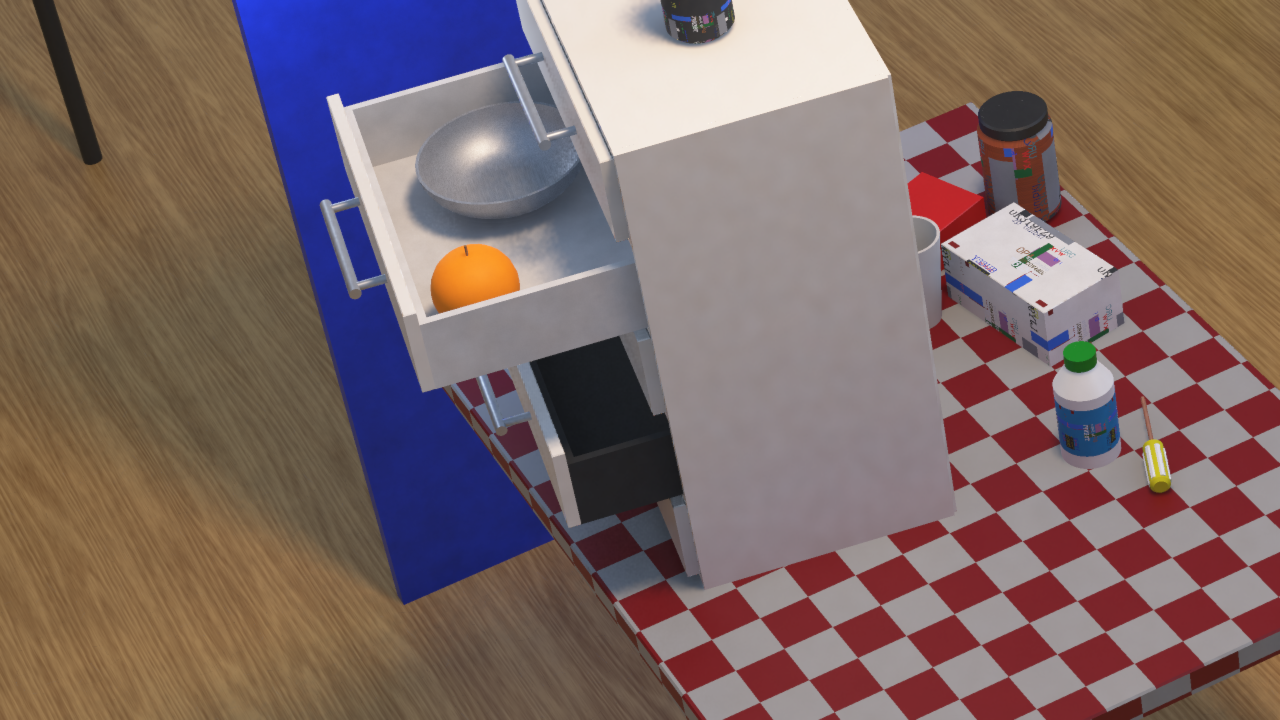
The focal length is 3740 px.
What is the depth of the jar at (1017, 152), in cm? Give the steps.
True size ≈ 11.8 cm
Edge pixels: (1010, 91), (1024, 208)
Size in the image = sqrt((1024 - 1010)^2 + (208 - 91)^2) = 118 px
Distance from the camera = focal length * true size / size in the image = 3740 * 11.8 / 118 = 374.0 cm
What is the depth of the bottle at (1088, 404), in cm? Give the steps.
True size ≈ 5.5 cm
Edge pixels: (1055, 408), (1115, 401)
Size in the image = sqrt((1115 - 1055)^2 + (408 - 401)^2) = 60 px
Distance from the camera = focal length * true size / size in the image = 3740 * 5.5 / 60 = 342.8 cm
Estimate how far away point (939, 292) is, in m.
3.650
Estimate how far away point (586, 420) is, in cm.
346.9
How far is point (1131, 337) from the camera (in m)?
3.603
